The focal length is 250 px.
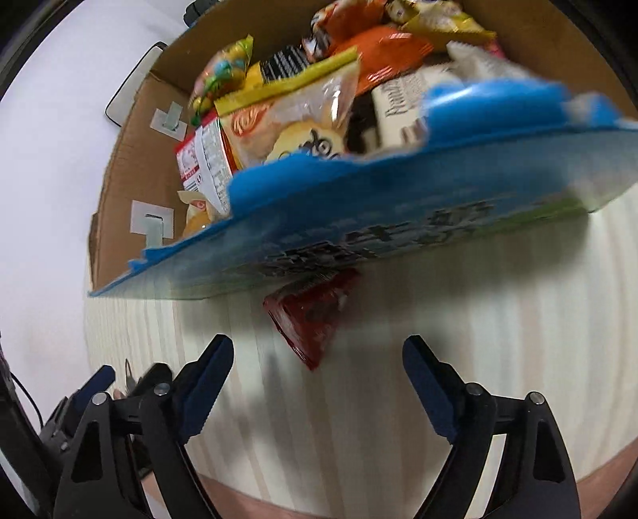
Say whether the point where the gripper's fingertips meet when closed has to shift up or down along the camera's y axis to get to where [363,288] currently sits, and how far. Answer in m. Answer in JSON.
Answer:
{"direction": "up", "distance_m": 0.025}

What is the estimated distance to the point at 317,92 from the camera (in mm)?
103

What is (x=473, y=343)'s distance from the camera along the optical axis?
0.12 m

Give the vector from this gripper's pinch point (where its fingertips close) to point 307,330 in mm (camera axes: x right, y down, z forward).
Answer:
(-8, -1, 15)

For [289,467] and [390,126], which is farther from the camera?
[289,467]

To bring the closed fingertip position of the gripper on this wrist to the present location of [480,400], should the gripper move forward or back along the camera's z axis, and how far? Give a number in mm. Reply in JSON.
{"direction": "back", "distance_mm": 68}

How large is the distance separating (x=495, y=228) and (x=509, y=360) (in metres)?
0.08

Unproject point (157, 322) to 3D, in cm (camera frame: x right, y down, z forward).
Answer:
(-21.0, 6.7, 26.6)

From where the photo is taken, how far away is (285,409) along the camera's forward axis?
0.17 metres

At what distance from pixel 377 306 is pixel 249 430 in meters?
0.17

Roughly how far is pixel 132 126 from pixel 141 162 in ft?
0.14

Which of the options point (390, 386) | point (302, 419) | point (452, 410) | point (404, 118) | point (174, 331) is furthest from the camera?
point (174, 331)

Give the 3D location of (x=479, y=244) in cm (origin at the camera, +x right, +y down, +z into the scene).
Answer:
(9.9, -1.6, 12.7)

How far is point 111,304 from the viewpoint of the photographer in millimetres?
359

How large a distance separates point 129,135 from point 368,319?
0.25 metres

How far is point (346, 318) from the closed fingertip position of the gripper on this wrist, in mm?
35

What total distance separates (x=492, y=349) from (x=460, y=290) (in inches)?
1.70

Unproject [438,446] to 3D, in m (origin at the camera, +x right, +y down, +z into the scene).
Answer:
(0.081, 0.118, 0.119)

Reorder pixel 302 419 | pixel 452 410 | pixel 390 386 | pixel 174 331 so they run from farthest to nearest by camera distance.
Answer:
pixel 174 331, pixel 302 419, pixel 390 386, pixel 452 410

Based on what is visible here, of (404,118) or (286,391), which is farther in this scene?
(286,391)

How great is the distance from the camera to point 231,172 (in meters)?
0.15

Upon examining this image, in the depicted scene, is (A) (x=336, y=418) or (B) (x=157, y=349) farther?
(B) (x=157, y=349)

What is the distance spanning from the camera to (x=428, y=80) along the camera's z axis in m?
0.11

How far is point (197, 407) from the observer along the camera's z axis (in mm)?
73

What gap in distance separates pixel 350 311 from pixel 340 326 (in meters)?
0.01

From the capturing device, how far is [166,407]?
6.1 centimetres

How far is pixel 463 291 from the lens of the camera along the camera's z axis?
0.13 m
